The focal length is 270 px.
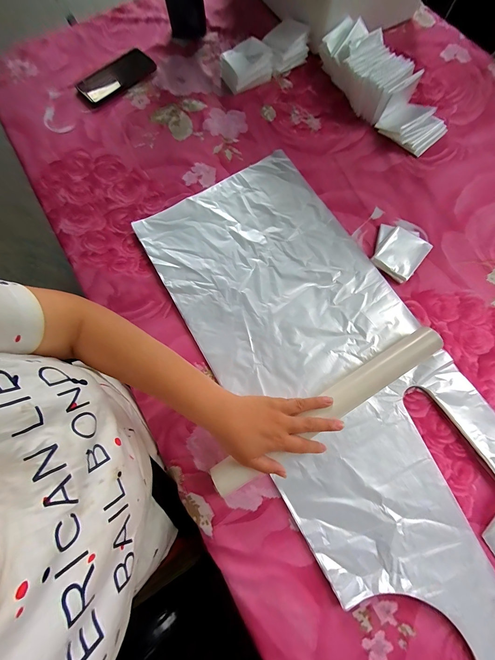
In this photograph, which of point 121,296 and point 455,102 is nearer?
point 121,296

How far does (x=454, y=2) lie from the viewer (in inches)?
39.75

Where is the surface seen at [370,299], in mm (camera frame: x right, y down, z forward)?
(194, -48, 426)

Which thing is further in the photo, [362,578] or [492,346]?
[492,346]

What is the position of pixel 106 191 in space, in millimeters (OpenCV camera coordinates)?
(-254, -250, 488)

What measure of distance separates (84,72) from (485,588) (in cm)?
99.1

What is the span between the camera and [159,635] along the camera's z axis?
0.38 m

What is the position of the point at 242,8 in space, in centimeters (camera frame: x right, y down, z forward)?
(-1.2, -71.6, 60.3)

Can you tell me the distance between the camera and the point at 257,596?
1.091ft

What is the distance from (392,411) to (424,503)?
0.12 meters

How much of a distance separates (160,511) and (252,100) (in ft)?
2.42

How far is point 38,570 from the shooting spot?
174mm

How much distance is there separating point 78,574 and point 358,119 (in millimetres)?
745

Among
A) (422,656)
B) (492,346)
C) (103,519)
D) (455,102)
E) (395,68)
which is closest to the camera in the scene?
(103,519)

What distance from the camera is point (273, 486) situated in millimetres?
366

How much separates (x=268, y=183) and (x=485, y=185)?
385mm

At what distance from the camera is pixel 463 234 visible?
45.4 centimetres

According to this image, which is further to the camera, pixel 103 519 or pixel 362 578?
pixel 362 578

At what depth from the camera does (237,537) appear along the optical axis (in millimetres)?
351

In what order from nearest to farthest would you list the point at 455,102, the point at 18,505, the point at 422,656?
the point at 18,505 < the point at 422,656 < the point at 455,102

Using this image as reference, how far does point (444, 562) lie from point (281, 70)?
0.85 meters

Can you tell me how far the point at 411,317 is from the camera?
420 millimetres

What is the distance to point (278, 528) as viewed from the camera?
35.3cm
